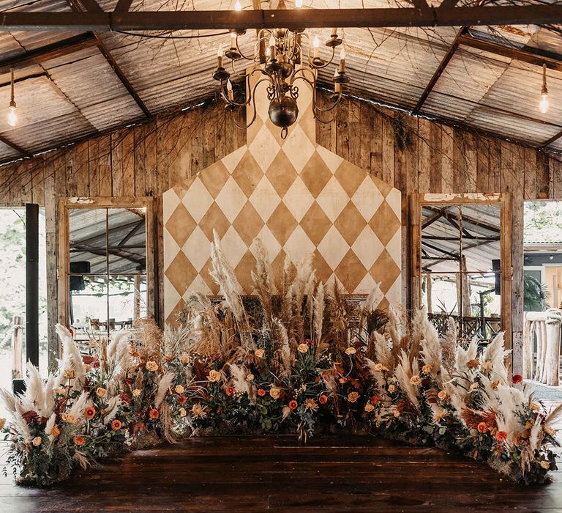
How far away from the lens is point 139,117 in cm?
504

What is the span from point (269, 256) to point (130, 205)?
4.85 feet

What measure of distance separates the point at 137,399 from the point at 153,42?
2505 mm

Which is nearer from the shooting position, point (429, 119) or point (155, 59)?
point (155, 59)

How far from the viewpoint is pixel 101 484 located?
2.43 meters

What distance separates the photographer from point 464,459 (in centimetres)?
272

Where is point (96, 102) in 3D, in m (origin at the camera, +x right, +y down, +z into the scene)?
(-1.55, -1.29, 4.43)

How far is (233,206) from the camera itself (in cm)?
486

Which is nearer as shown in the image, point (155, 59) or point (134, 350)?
point (134, 350)

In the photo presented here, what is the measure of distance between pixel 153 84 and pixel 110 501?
3360 millimetres

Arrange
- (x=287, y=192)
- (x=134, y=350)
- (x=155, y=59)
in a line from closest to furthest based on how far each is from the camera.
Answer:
(x=134, y=350) → (x=155, y=59) → (x=287, y=192)

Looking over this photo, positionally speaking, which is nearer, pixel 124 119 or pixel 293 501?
pixel 293 501

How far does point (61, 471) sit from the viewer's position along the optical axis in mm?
2506

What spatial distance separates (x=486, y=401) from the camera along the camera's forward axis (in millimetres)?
2570

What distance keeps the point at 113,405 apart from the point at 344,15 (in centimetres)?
222

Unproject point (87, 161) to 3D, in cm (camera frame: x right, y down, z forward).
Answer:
(-189, -92, 514)

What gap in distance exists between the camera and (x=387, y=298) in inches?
189

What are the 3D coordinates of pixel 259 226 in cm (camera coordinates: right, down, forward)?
(-20, -28, 485)

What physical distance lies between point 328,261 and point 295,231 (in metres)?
0.41

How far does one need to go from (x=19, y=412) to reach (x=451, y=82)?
3789mm

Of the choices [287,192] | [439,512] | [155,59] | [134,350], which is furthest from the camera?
[287,192]

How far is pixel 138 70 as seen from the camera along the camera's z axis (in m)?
4.13

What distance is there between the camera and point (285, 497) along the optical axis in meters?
2.26
